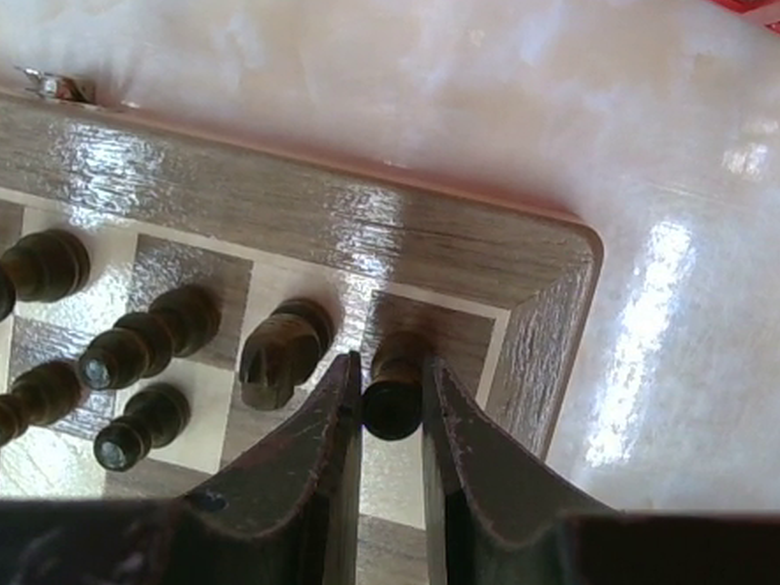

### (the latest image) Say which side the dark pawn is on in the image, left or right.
Left.

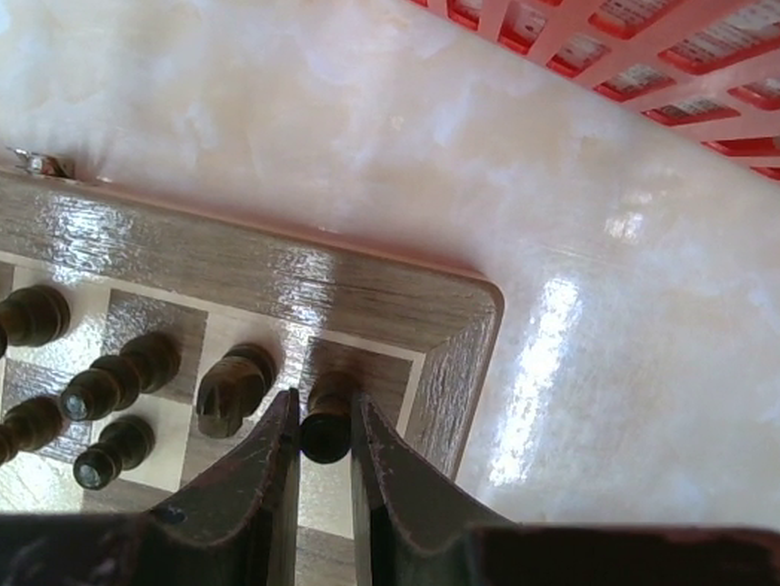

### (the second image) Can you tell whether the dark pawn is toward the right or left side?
Left.

